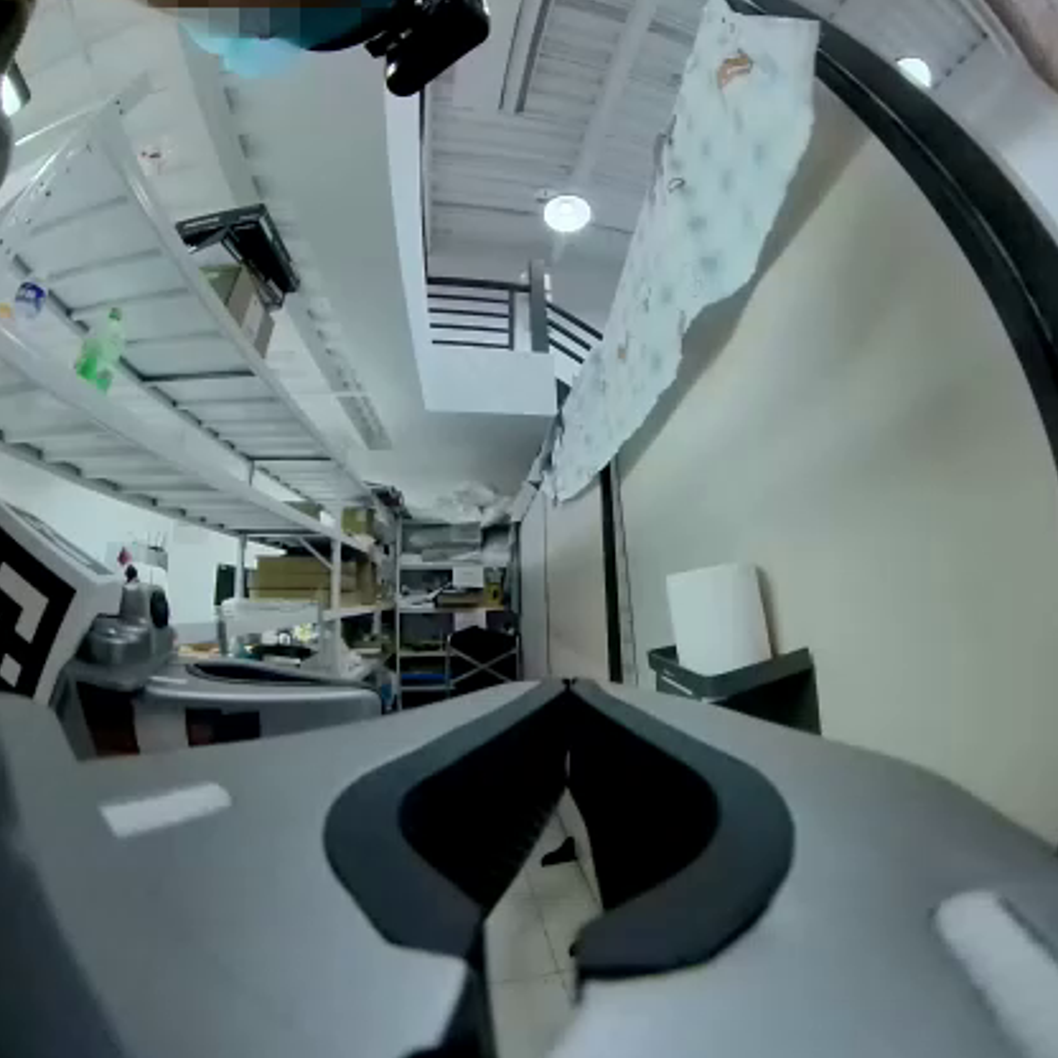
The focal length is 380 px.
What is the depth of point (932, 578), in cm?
18.5
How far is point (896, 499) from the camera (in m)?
0.21
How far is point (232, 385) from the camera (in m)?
1.07
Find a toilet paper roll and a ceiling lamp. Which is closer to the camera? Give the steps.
Toilet paper roll: at (718, 616), depth ≈ 34.4 cm
Ceiling lamp: at (565, 214), depth ≈ 356.1 cm
Comparison: 34.4 < 356.1
Closer: toilet paper roll
